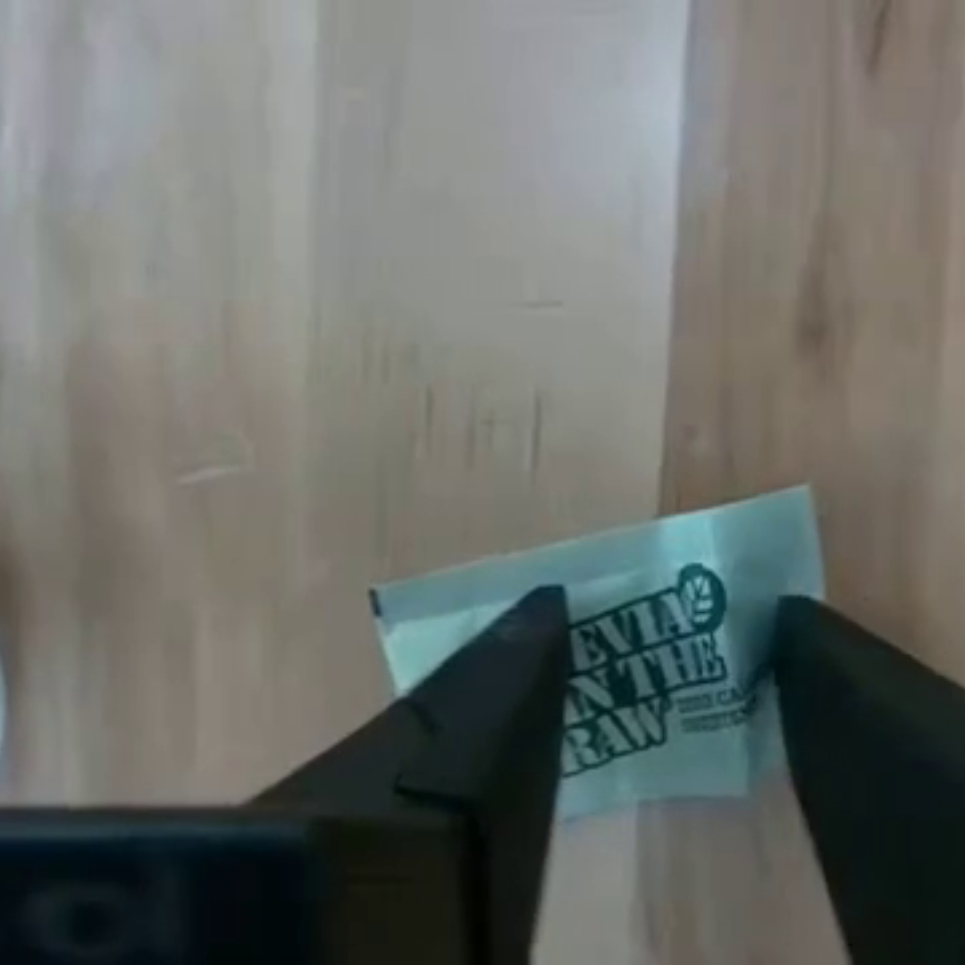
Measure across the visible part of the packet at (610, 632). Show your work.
Real size ≈ 3.6 cm
Endpoints: (588, 537), (649, 801)
Apparent size = √((649 - 588)² + (801 - 537)²) = 271 px
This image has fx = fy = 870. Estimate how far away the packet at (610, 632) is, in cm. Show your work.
Distance from the camera = focal length × real size / apparent size = 870 × 3.6 / 271 = 11.6 cm
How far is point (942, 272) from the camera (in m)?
0.110
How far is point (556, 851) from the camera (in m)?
0.116
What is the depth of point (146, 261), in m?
0.104
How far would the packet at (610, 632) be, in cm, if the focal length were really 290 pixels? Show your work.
Distance from the camera = focal length × real size / apparent size = 290 × 3.6 / 271 = 3.9 cm
